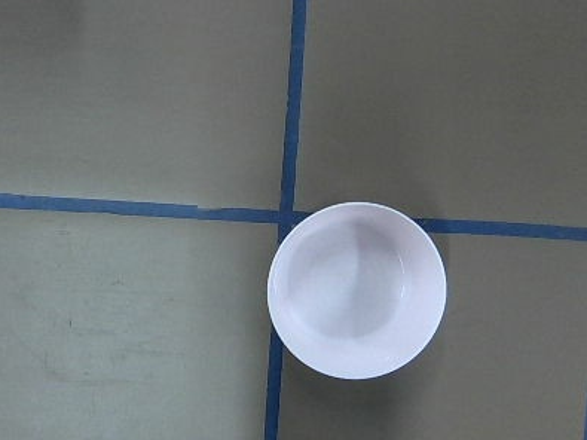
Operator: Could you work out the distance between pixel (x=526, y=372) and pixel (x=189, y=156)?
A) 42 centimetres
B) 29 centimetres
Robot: B)
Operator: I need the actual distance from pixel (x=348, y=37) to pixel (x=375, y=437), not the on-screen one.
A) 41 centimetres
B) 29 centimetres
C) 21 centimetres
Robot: B)
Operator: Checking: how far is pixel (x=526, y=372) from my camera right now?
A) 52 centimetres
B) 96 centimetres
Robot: A)
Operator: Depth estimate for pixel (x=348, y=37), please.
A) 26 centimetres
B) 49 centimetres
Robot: B)
